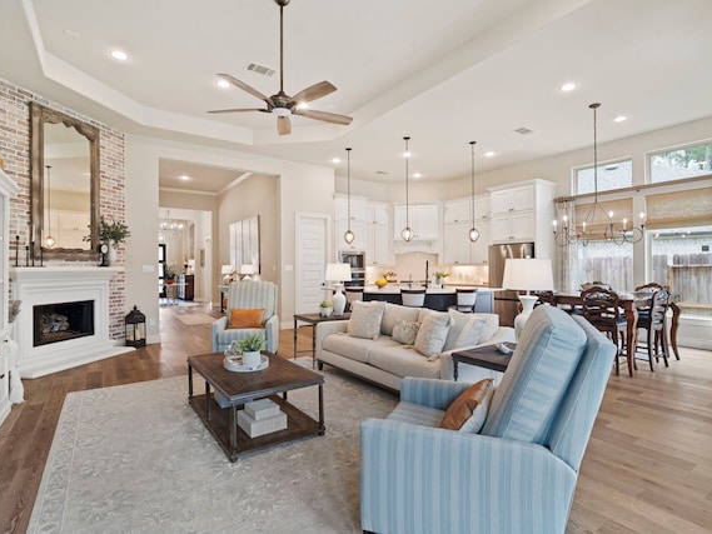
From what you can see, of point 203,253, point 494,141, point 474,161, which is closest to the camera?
point 494,141

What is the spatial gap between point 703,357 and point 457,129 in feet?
15.3

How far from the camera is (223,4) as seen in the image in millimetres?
3573

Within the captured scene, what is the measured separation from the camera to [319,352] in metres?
4.71

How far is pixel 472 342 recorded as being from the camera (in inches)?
131

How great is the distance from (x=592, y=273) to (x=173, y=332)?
25.6 feet

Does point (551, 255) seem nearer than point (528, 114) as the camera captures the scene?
No

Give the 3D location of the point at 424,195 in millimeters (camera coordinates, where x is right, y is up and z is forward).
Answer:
(1775, 1825, 10033)

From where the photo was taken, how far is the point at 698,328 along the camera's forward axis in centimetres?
568

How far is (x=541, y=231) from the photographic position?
721 centimetres

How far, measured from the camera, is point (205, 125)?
6456 mm

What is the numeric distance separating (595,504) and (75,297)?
6127 millimetres

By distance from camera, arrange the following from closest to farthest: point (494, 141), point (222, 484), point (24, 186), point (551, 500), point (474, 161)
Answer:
1. point (551, 500)
2. point (222, 484)
3. point (24, 186)
4. point (494, 141)
5. point (474, 161)

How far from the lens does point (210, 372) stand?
3036 millimetres

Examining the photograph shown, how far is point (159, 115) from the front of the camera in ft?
20.0

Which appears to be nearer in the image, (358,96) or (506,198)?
(358,96)

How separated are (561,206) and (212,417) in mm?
6821

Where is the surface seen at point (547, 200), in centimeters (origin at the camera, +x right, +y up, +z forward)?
(363, 126, 732)

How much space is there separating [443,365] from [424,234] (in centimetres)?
669

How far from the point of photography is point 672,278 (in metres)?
5.93

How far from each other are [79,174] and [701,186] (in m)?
8.81

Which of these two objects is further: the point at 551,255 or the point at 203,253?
the point at 203,253

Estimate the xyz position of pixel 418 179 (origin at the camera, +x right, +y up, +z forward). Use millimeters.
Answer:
(1562, 2167, 9706)
